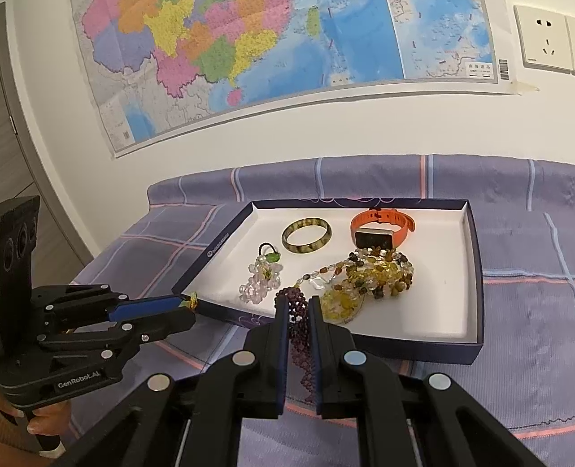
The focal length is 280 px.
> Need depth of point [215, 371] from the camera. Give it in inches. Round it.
3 inches from the camera.
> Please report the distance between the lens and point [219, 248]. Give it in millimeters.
About 351 millimeters.
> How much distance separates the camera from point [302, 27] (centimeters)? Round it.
Somewhere near 31 centimeters.
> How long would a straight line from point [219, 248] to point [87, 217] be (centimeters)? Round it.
It's about 123 centimeters.
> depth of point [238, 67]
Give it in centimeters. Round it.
39 centimeters, roughly.
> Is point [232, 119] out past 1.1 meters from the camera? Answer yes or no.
no
